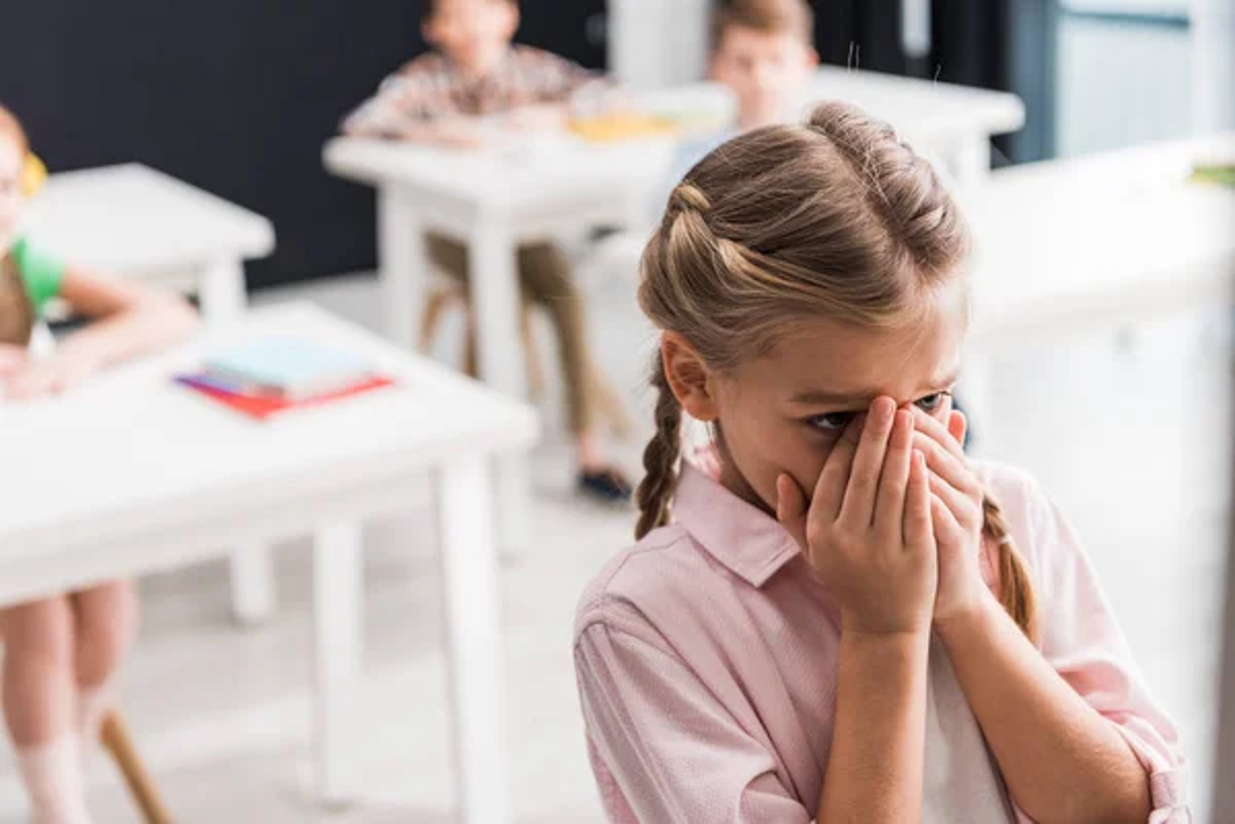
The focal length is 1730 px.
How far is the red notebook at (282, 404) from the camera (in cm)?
203.1
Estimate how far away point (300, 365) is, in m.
2.076
